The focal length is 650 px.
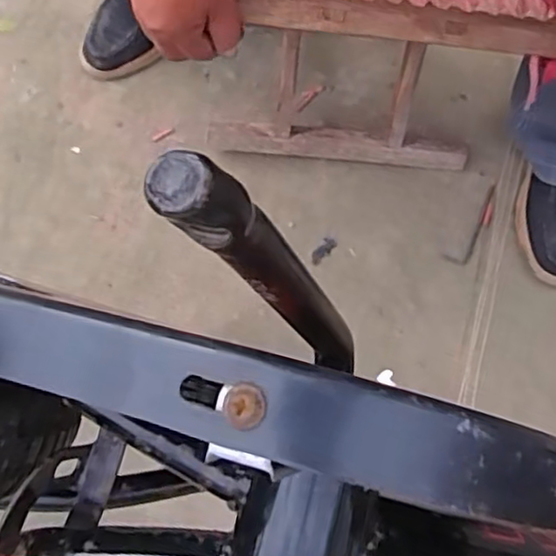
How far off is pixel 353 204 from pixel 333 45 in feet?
0.731

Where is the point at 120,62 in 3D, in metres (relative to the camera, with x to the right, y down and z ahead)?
(-0.204, -0.281, 0.806)

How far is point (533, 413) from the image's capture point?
0.735 metres

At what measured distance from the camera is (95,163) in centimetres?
81.2

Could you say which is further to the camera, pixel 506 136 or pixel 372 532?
pixel 506 136

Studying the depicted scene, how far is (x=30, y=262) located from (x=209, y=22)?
1.443ft

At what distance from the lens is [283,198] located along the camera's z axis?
0.808 metres

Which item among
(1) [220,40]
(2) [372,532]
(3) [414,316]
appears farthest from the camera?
(3) [414,316]

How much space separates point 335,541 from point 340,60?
721 millimetres

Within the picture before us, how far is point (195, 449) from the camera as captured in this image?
233 mm

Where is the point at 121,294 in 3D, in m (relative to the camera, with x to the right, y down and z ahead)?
(-0.186, 0.018, 0.766)

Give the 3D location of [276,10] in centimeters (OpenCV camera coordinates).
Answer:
(-0.1, -21.6, 49.9)

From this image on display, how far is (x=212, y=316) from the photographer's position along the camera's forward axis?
77.4cm

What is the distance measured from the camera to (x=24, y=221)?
80.1cm

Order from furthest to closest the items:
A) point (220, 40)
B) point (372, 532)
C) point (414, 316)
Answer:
point (414, 316) → point (220, 40) → point (372, 532)

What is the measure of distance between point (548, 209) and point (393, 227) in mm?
176

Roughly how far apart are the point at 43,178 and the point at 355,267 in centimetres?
41.4

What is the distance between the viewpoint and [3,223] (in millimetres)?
798

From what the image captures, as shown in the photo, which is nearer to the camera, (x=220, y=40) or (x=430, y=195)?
(x=220, y=40)

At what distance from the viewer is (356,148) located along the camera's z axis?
0.786 meters

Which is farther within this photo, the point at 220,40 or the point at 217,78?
the point at 217,78

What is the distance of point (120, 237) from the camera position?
78.4 centimetres

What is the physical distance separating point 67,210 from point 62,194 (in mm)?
24
